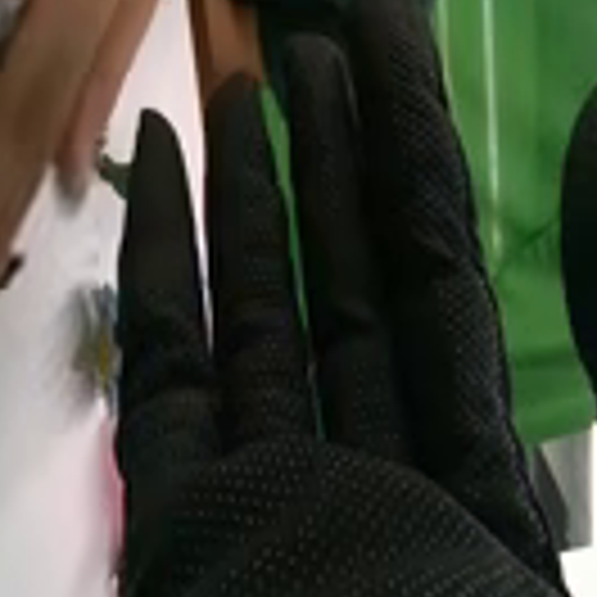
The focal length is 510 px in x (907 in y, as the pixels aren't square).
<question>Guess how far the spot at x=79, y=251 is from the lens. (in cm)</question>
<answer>That's 25.2 centimetres.</answer>
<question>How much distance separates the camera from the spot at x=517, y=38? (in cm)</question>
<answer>Estimated at 136.0 centimetres.</answer>
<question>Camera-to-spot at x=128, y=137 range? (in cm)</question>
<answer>It's roughly 31.0 centimetres from the lens.</answer>
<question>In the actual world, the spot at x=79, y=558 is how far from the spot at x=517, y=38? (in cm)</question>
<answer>Around 140.7 centimetres.</answer>
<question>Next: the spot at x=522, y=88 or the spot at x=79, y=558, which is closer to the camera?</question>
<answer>The spot at x=79, y=558 is the nearer one.</answer>
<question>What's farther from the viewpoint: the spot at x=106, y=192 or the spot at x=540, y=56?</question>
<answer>The spot at x=540, y=56, by depth.</answer>
